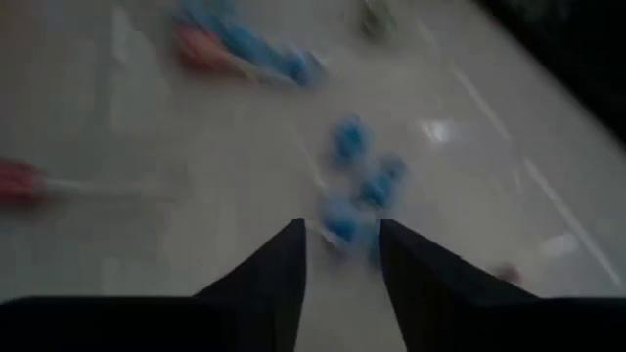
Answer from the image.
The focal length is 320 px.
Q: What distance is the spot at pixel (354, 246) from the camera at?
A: That's 6.2 inches.
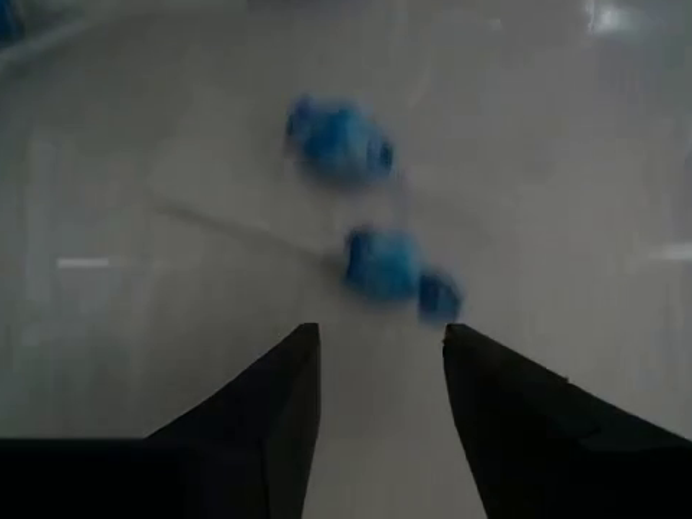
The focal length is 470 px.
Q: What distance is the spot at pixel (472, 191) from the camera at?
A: That's 6.1 inches.
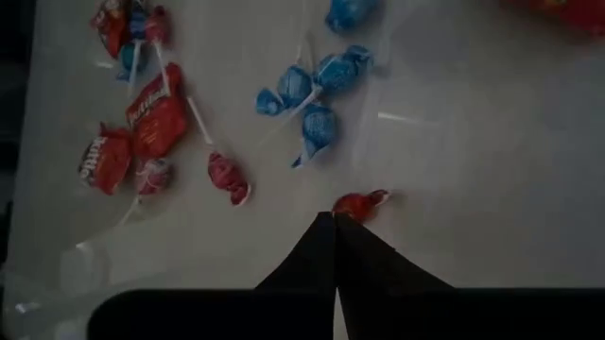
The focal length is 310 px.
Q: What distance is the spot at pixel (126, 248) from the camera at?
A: That's 11.8 inches.
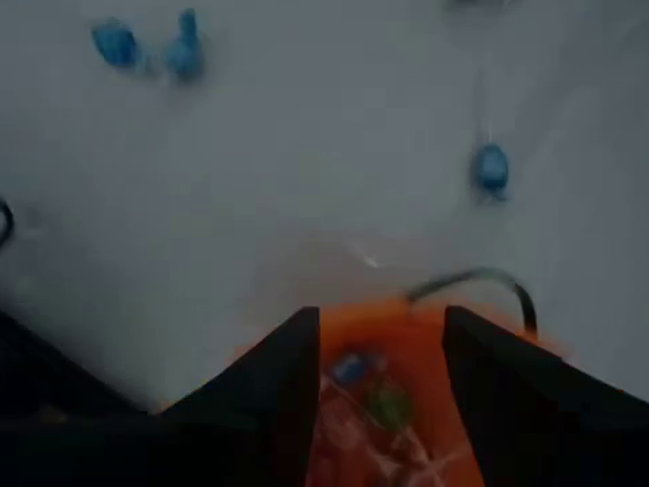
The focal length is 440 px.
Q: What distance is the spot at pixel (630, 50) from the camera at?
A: That's 11.4 inches.
